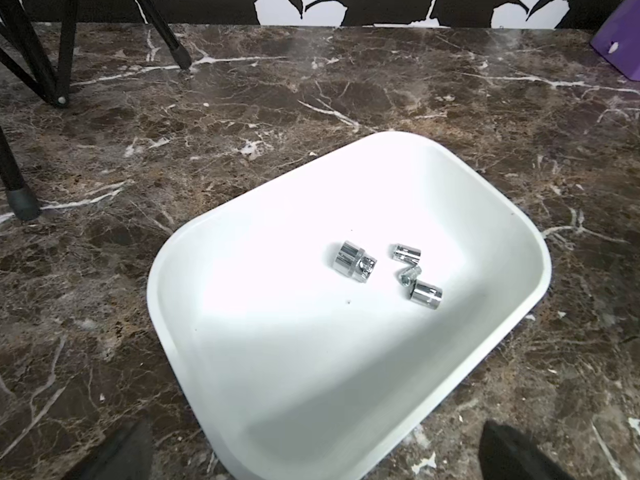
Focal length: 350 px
State whether the tripod located at (48, 80) appears left or right of the gripper. Reply in plain English.
Answer: Should be left.
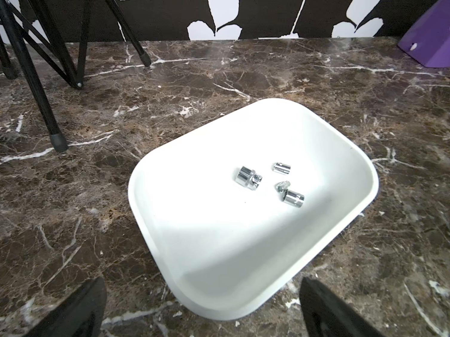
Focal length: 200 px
State whether the tripod located at (17, 33) appears left or right of the gripper. Reply in plain English.
Answer: Should be left.
